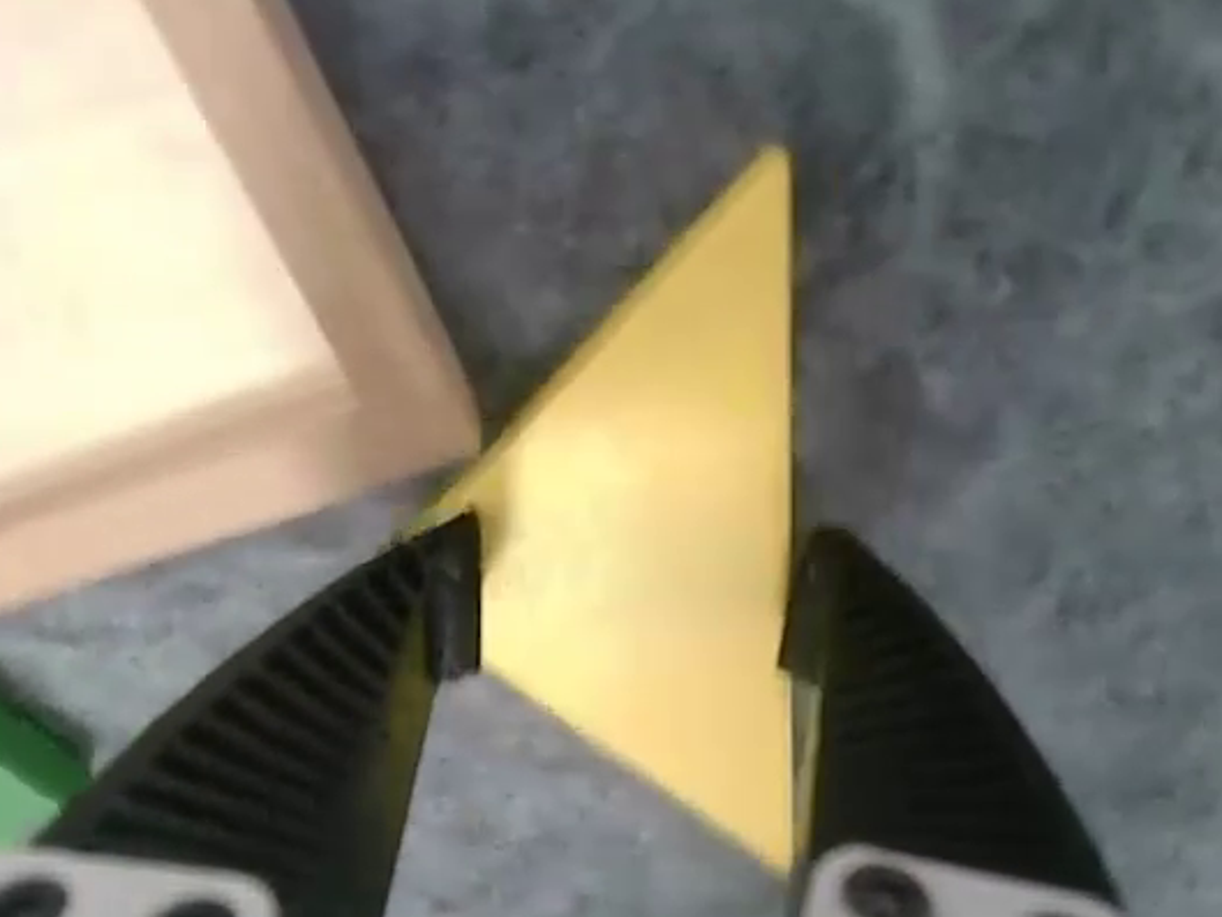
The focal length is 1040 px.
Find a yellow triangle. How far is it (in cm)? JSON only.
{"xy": [634, 495], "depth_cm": 11.6}
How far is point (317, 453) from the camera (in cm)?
11.0
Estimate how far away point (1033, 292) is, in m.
0.11
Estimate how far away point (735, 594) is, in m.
0.12
